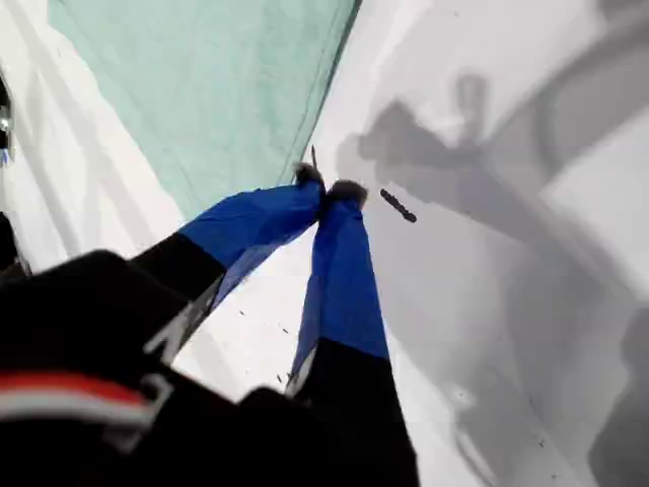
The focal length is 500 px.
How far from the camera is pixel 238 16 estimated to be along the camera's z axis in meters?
0.24

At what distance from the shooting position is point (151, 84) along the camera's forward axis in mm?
331

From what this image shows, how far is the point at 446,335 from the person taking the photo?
20.3 centimetres

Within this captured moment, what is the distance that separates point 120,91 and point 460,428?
325 millimetres

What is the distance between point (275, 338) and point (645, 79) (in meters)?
0.22

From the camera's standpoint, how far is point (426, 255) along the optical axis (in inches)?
7.92

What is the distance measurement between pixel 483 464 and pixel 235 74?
0.696 feet

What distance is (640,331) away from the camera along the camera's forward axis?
15.0cm

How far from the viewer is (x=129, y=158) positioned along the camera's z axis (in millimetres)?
390

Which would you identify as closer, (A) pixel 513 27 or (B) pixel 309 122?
(A) pixel 513 27

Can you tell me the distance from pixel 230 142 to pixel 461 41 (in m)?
0.14

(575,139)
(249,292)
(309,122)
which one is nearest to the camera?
(575,139)

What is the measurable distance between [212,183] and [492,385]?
7.63 inches

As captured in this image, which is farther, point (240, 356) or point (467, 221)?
point (240, 356)

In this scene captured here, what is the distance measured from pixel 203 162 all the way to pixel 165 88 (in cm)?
5.7

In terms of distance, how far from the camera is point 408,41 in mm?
185

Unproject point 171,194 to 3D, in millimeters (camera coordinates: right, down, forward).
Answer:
(-105, -34, 350)

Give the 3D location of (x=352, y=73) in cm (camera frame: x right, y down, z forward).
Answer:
(1.3, -7.0, 20.7)

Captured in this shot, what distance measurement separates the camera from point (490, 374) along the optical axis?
192 millimetres

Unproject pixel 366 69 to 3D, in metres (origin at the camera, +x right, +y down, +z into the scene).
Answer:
(0.018, -0.070, 0.201)

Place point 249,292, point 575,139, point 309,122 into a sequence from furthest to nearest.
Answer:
1. point 249,292
2. point 309,122
3. point 575,139

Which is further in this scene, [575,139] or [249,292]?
[249,292]

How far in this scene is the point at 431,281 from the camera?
20.3 centimetres
